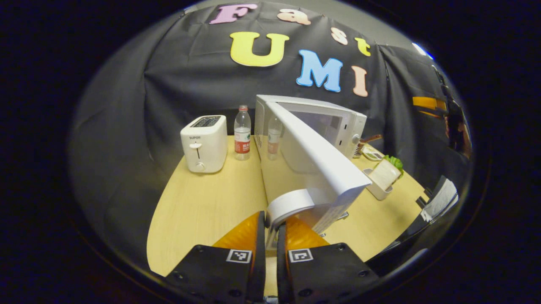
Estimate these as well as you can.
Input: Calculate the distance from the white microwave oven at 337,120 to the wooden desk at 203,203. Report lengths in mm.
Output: 618
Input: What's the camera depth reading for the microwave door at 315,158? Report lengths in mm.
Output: 119
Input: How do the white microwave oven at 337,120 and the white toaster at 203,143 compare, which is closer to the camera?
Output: white toaster
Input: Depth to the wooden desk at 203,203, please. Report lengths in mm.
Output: 326
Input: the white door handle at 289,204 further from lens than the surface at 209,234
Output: no
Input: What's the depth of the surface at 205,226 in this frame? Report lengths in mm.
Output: 261
